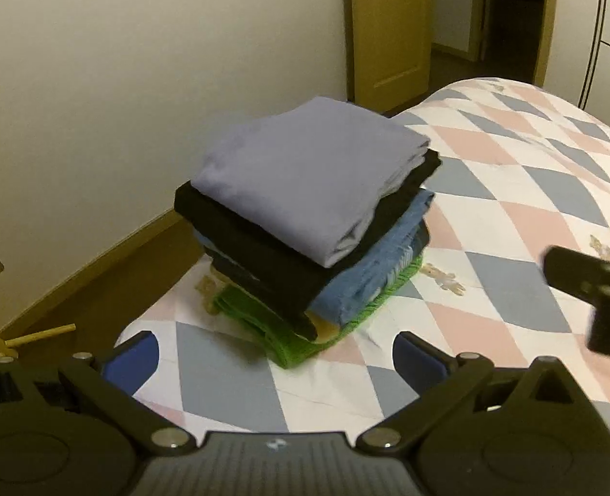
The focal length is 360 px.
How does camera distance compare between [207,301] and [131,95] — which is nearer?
[207,301]

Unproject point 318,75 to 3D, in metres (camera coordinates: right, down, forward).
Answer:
(0.080, -0.865, 1.674)

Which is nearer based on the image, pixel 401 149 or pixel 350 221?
pixel 350 221

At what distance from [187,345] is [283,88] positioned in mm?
1413

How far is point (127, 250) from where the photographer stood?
138.2 centimetres

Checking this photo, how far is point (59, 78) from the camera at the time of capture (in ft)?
2.790

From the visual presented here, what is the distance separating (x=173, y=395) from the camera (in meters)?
0.408

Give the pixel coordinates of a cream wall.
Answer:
(65, 98)

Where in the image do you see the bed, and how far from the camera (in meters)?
(525, 209), 0.596 meters

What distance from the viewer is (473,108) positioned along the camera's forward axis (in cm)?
87.6

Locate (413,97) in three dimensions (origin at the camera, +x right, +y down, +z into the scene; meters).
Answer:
(0.731, -0.990, 2.175)

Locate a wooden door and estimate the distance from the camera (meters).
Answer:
(389, 10), 1.605 meters

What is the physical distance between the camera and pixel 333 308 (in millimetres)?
354

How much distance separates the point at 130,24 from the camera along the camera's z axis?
0.925 metres

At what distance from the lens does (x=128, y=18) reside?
2.975 ft

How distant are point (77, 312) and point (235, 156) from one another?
3.904 feet

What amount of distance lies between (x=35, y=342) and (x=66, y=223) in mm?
475

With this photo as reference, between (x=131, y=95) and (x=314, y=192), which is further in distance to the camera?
(x=131, y=95)

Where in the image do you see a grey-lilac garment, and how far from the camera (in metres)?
(312, 170), 0.376 metres

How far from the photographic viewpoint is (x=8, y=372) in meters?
0.065

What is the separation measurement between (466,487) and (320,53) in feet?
6.060
